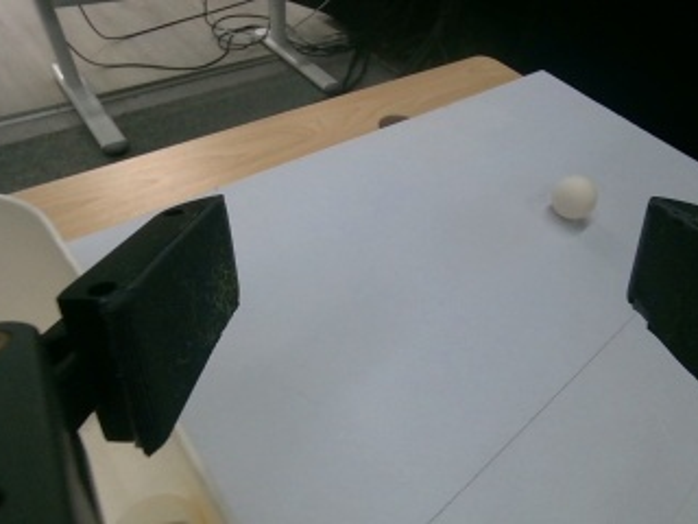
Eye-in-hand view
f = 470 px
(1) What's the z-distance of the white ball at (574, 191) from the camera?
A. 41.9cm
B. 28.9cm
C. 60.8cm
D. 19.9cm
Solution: A
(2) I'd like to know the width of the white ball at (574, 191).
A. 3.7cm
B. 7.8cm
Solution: A
